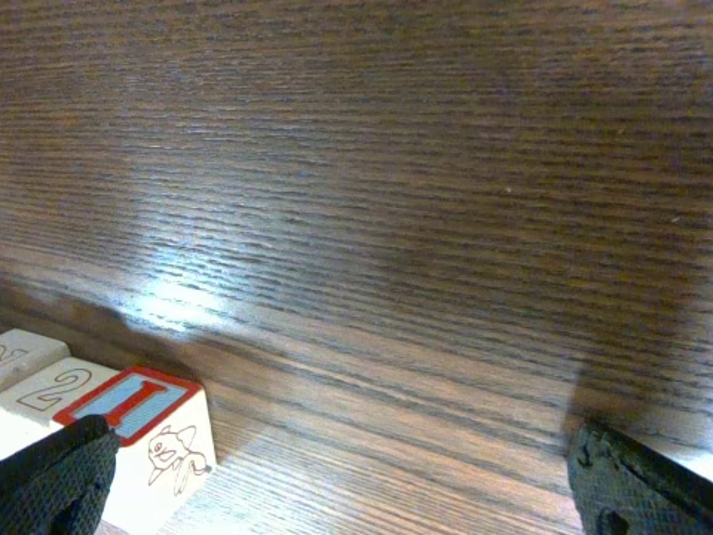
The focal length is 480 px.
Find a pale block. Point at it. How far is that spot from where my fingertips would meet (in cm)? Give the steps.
Where the fingertips would meet: pixel (340, 443), depth ≈ 9.5 cm
Pale block: pixel (153, 403), depth ≈ 13.4 cm
Forward = object depth − fingertip depth = 13.4 − 9.5 = 3.9 cm
Right of the fingertips ≈ -5.2 cm
Down from the fingertips ≈ 0.4 cm
Distance = √(forward² + right² + down²) = √(3.9² + (-5.2)² + 0.4²) = 6.5 cm
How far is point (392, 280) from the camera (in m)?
0.105
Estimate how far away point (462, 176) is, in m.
0.091
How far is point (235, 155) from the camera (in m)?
0.112
